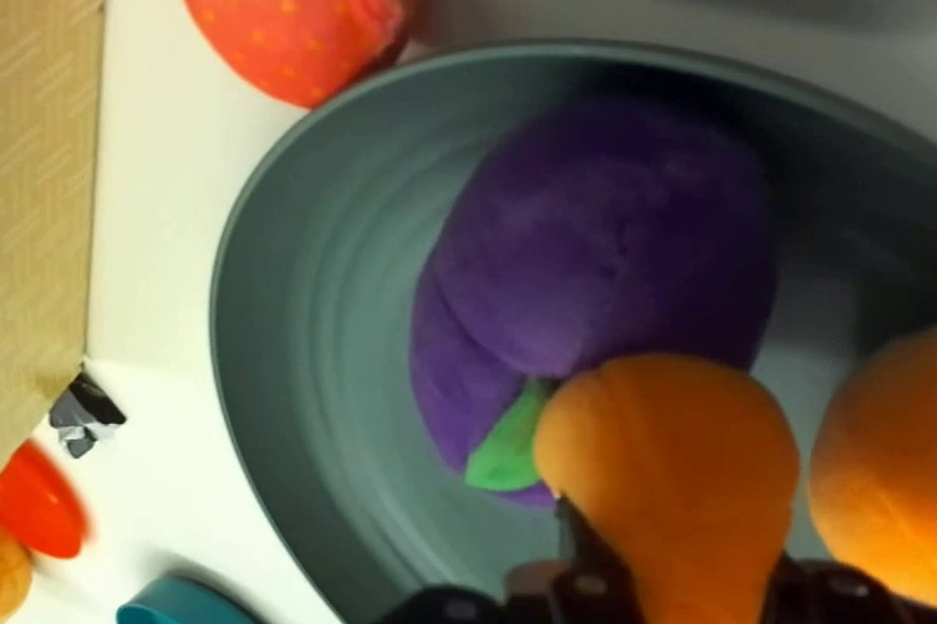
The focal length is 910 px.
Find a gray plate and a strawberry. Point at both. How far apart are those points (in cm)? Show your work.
Gray plate: pixel (354, 465), depth ~ 29.3 cm
Strawberry: pixel (291, 31), depth ~ 16.5 cm
Offset in the image plane ~ 8.4 cm
Depth offset = 29.3 - 16.5 = 12.8 cm
Total distance = sqrt(offset in the image plane**2 + depth offset**2) = sqrt(8.4**2 + 12.8**2) = 15.3 cm
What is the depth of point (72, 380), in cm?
37.9
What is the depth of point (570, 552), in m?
0.145
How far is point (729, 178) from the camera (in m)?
0.148
